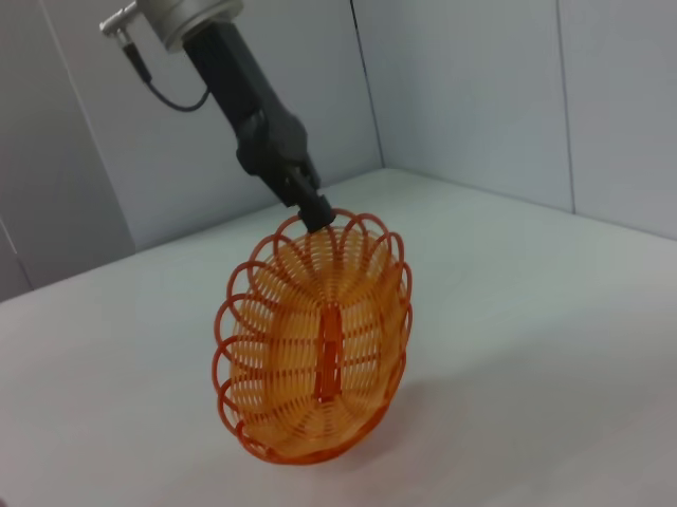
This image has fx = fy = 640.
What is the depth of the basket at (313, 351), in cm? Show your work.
True size ≈ 14.5 cm
Edges: (305, 464), (318, 233)
Size in pixels = √((318 − 305)² + (464 − 233)²) = 231 px
Depth = focal length × true size / size in pixels = 640 × 14.5 / 231 = 40.2 cm
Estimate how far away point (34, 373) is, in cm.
61.1
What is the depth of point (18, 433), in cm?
51.8
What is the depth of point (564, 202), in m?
0.688
